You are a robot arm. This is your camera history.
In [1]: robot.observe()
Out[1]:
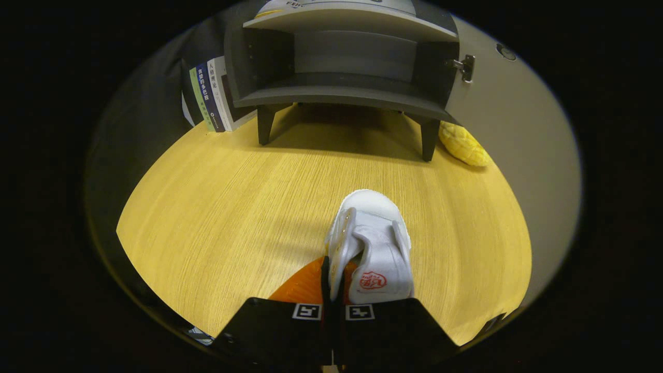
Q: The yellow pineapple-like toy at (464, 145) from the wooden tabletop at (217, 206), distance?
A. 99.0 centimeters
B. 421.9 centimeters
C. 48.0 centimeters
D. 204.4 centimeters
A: C.
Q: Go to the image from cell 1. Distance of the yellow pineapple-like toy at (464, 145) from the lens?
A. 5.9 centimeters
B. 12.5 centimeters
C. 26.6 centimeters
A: C.
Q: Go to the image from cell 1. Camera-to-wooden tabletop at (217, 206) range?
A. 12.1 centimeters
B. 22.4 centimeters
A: B.
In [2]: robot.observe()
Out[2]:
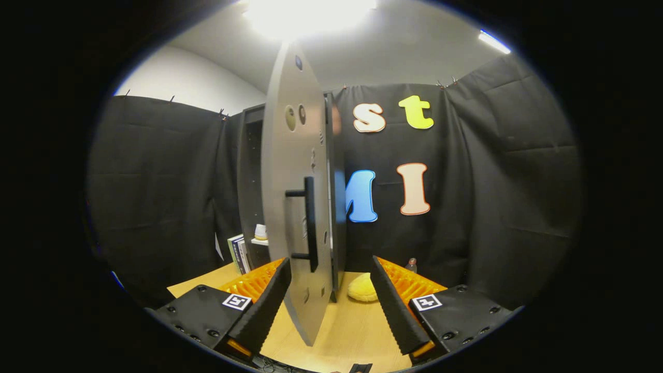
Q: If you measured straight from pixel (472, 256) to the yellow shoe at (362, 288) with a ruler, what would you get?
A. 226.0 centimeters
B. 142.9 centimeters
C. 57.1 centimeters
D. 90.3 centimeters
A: C.
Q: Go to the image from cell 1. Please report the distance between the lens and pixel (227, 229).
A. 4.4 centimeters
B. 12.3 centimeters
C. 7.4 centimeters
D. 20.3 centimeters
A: D.
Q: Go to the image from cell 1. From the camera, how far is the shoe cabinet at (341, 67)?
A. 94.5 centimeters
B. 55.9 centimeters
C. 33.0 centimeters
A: C.
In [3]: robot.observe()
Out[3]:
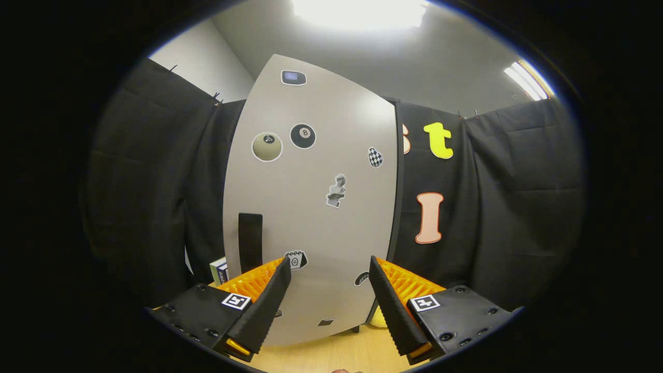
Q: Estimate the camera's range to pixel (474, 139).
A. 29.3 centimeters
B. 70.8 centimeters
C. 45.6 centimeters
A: B.
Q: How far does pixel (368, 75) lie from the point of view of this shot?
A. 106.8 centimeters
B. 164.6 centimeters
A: A.
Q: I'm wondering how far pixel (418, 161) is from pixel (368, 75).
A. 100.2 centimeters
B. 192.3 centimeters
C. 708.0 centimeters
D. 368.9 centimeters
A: A.
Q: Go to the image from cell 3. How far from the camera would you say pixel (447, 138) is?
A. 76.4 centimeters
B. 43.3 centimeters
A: A.
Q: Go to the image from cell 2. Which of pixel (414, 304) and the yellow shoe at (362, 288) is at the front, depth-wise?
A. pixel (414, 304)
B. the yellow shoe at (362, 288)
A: A.
